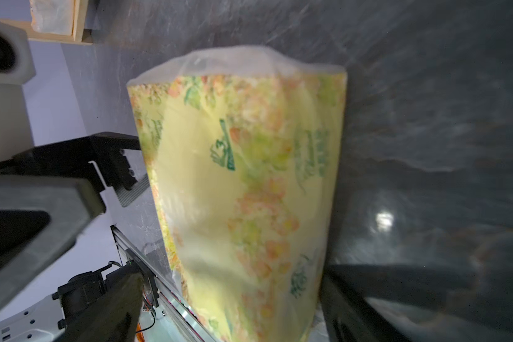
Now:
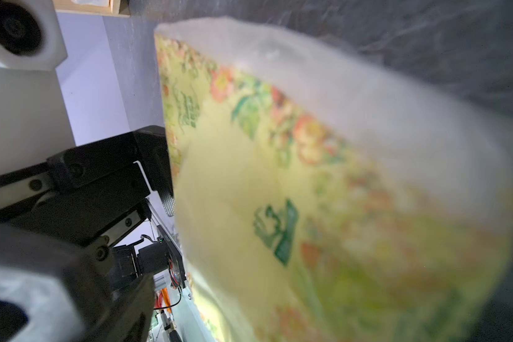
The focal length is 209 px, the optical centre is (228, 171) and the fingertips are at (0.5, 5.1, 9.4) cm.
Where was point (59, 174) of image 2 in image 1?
[26, 167]
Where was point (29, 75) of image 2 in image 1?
[1, 88]
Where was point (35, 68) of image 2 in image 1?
[8, 82]
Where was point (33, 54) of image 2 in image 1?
[8, 72]
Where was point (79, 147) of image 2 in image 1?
[43, 147]
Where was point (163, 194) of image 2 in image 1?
[119, 189]
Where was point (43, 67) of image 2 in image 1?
[14, 82]
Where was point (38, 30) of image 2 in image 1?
[13, 55]
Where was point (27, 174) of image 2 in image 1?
out of view
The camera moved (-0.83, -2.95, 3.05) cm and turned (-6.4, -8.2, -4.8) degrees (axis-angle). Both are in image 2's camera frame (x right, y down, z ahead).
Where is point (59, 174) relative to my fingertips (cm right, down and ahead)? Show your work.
In image 1: (26, 167)
Lens distortion: small
With the camera's turn undone = (26, 167) rotated by (6.4, 8.2, 4.8) degrees = (77, 131)
Disparity in y = 131 - 174 = -43 px
Pixels from centre = 131 - 171 = -40 px
Depth = (focal length * move down - pixels from centre * move ahead) / disparity = (209 * (-2.95) - (-40) * 3.05) / (-43) = (-616.55 - (-122)) / (-43) = -494.55 / (-43) = 11.5 cm
Right of the camera = (x - centre x) * depth / focal length = (59 - 228) * 11.5 / 209 = -9.3 cm
Down from the camera = (y - centre y) * depth / focal length = (174 - 171) * 11.5 / 209 = 0.2 cm
Offset = (right, down, depth) - fingertips = (-9.3, 0.2, 11.5) - (0.5, 5.1, 9.4) = (-9.8, -4.9, 2.1) cm
Would closing now pinch that exact spot? no
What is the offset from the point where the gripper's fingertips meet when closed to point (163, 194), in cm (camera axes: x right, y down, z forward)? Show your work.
In image 1: (119, 189)
Lens distortion: small
With the camera's turn undone = (119, 189) rotated by (6.4, 8.2, 4.8) degrees = (155, 158)
Disparity in y = 158 - 194 = -36 px
Pixels from centre = 158 - 171 = -13 px
Depth = (focal length * move down - pixels from centre * move ahead) / disparity = (209 * (-2.95) - (-13) * 3.05) / (-36) = (-616.55 - (-39.65)) / (-36) = -576.9 / (-36) = 16.0 cm
Right of the camera = (x - centre x) * depth / focal length = (163 - 228) * 16.0 / 209 = -5.0 cm
Down from the camera = (y - centre y) * depth / focal length = (194 - 171) * 16.0 / 209 = 1.8 cm
Offset = (right, down, depth) - fingertips = (-5.0, 1.8, 16.0) - (0.5, 5.1, 9.4) = (-5.5, -3.3, 6.6) cm
Would closing now pinch that exact spot? no
